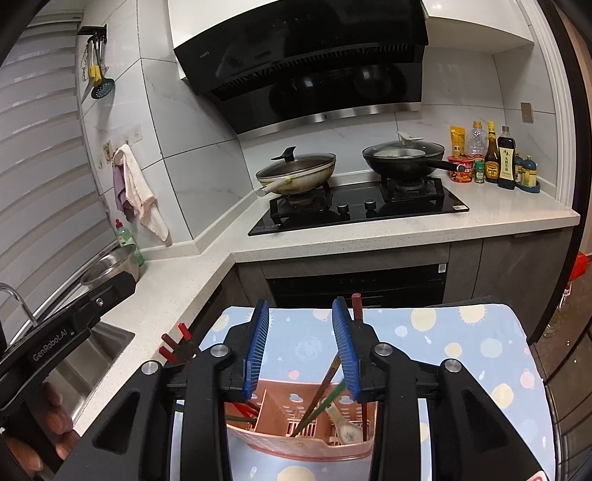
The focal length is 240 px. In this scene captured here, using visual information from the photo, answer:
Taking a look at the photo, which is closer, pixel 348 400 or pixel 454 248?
pixel 348 400

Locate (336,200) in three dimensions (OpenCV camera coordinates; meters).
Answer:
(0.159, -0.159, 0.919)

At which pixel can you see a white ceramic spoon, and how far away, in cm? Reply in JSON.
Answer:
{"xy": [346, 430], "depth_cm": 22.0}

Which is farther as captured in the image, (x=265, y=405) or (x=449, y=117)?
(x=449, y=117)

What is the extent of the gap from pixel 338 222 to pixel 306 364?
0.463 metres

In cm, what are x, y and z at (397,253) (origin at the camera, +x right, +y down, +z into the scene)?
(28.9, 3.7, 62.6)

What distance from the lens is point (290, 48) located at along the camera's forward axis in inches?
23.98

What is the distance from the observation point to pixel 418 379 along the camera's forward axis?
0.203 feet

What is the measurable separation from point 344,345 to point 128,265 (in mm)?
824

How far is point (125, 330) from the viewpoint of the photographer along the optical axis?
0.469 meters

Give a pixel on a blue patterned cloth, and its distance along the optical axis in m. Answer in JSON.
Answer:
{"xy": [470, 357], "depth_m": 0.282}

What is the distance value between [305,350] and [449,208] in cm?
60.4

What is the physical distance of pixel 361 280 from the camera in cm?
70.0

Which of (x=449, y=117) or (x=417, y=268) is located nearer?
(x=417, y=268)

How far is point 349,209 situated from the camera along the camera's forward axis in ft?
2.634

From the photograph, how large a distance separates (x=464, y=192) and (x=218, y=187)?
1007 mm

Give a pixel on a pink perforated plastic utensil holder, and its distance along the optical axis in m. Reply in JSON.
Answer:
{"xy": [299, 447], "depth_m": 0.177}

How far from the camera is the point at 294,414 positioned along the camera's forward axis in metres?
0.252

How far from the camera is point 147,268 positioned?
0.796 metres

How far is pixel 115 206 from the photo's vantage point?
0.779m
